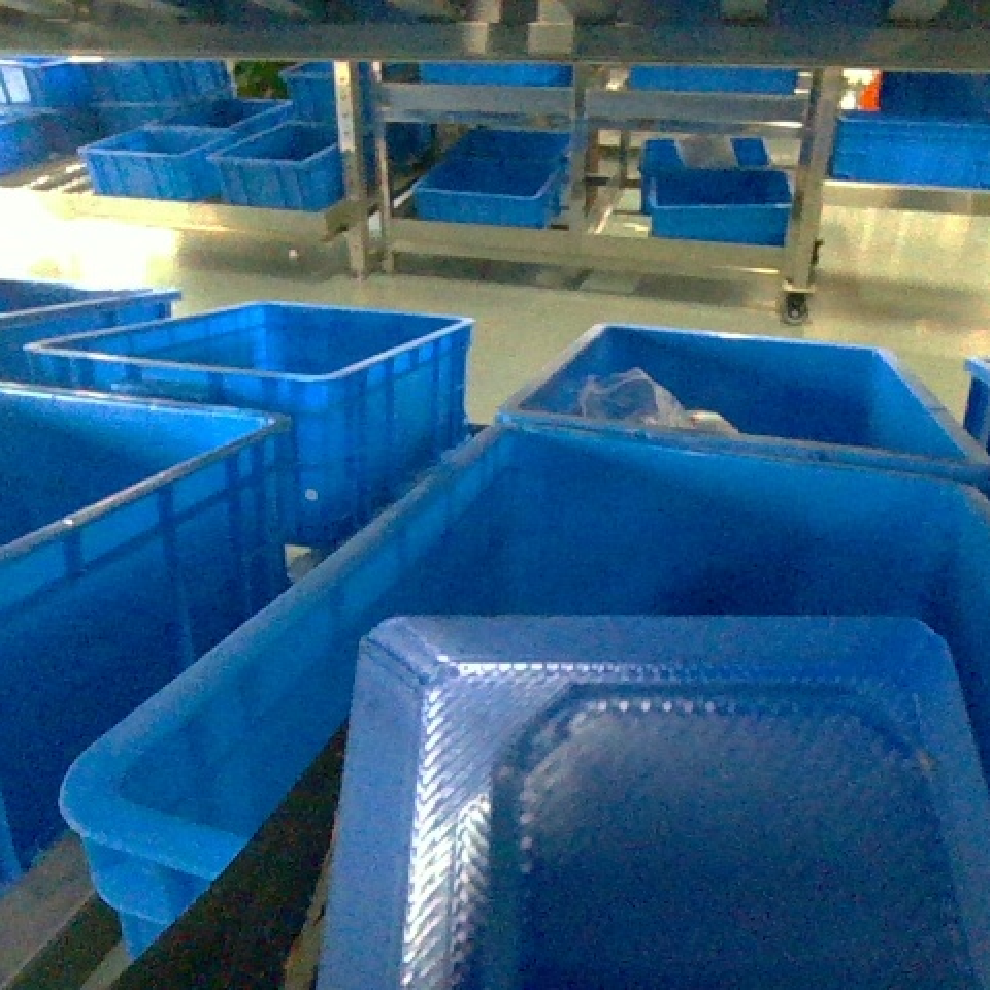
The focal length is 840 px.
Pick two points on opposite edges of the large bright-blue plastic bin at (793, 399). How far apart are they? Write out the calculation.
Actual span ≈ 34.7 cm
Endpoints: (554, 367), (956, 421)
Span in pixels = sqrt((956 - 554)^2 + (421 - 367)^2) = 406 px
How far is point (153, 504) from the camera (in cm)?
45.8
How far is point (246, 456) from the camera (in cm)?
54.2
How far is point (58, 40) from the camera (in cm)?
101.3
